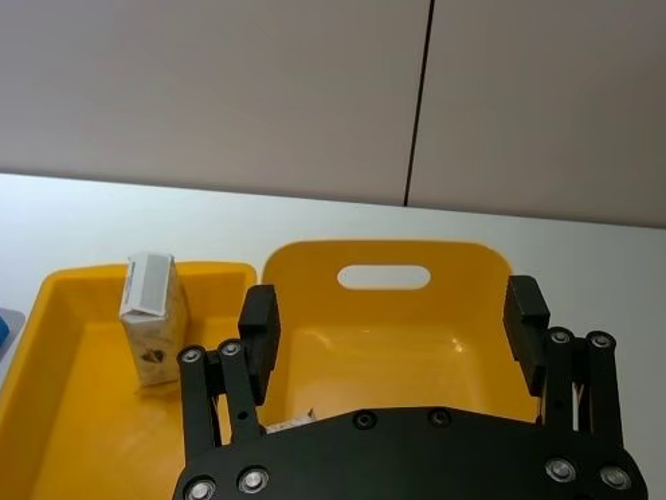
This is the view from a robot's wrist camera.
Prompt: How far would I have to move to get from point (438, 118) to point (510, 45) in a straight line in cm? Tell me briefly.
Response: Straight line: 10.4 cm.

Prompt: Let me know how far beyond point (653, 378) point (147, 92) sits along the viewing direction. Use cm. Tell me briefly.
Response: 7.9 cm.

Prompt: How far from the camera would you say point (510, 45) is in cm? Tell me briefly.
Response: Around 48.1 cm.

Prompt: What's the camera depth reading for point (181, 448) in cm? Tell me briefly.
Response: Depth: 44.2 cm.

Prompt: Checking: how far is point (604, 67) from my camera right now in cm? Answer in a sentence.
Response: I'd estimate 48.6 cm.

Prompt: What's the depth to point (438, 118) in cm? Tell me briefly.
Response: Around 55.1 cm.

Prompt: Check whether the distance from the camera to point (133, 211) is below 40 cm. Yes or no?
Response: no

